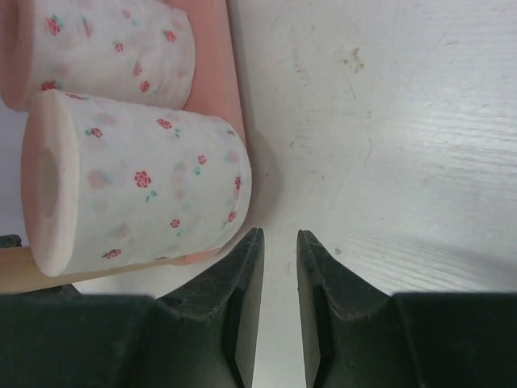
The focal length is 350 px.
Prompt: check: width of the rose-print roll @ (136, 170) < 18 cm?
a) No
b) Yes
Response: b

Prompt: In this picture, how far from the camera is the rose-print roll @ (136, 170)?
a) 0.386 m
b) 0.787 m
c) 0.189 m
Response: c

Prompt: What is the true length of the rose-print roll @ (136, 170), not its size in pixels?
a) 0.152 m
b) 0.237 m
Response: a

